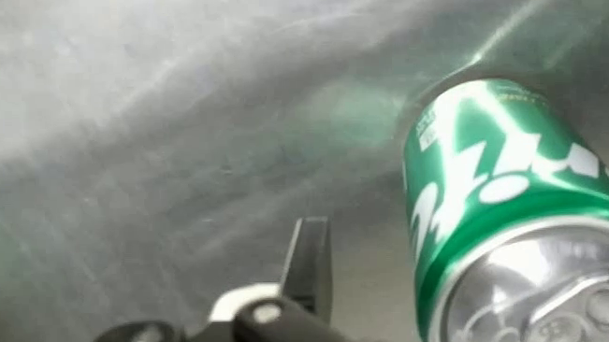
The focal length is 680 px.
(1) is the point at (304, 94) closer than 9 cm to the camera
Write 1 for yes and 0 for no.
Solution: 0
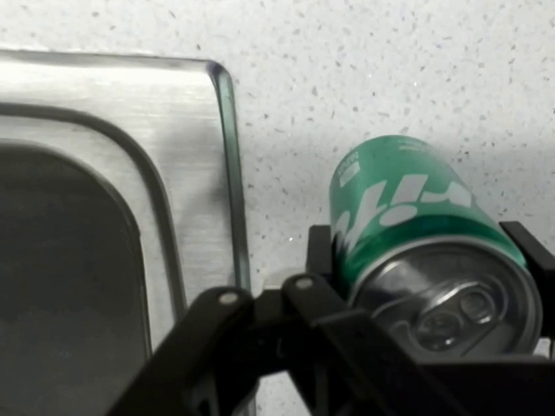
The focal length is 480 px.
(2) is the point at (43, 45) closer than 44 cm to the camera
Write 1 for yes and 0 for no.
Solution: 1
